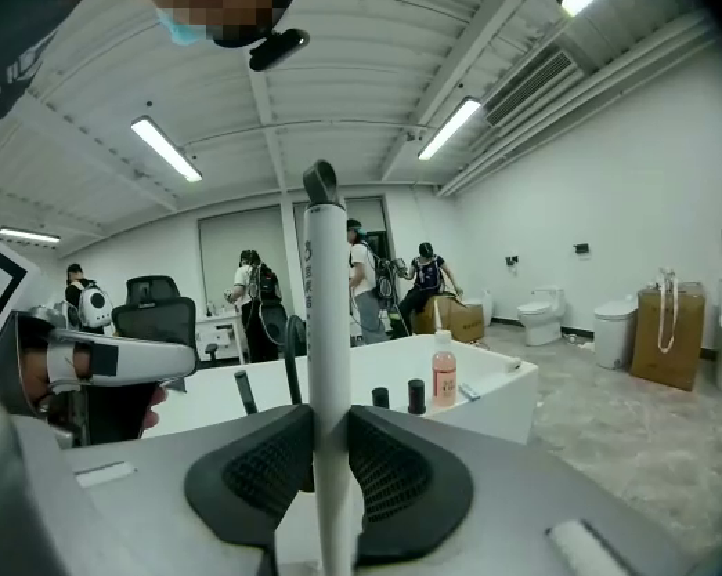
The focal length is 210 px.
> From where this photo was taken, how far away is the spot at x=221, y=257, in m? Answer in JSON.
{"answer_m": 2.91}
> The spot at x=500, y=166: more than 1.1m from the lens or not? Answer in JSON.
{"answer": true}
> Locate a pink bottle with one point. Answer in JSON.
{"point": [443, 366]}
